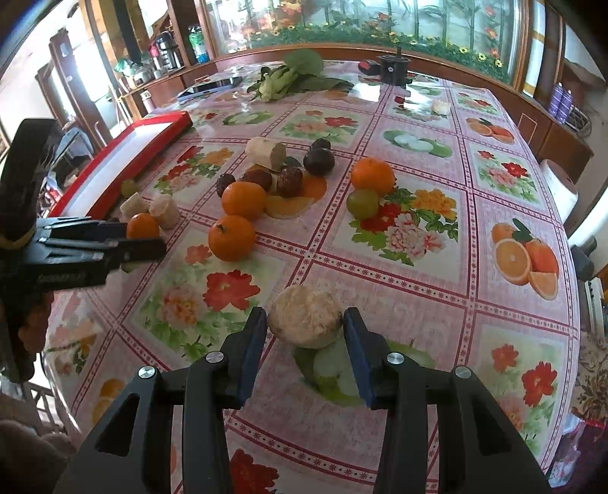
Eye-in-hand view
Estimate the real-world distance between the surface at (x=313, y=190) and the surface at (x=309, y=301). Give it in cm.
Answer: Estimated: 12.1 centimetres.
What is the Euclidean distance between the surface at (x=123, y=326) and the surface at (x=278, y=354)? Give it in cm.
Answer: roughly 13.4 centimetres
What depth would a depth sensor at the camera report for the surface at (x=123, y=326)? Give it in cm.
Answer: I'd estimate 14.4 centimetres.
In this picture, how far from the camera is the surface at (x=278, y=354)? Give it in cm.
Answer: Approximately 13.0 centimetres.
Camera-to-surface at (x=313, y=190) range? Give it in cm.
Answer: About 20.0 centimetres from the camera.
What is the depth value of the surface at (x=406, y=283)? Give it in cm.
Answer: It's 14.5 centimetres away.
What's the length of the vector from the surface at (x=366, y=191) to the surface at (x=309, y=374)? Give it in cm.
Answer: That's roughly 13.1 centimetres.
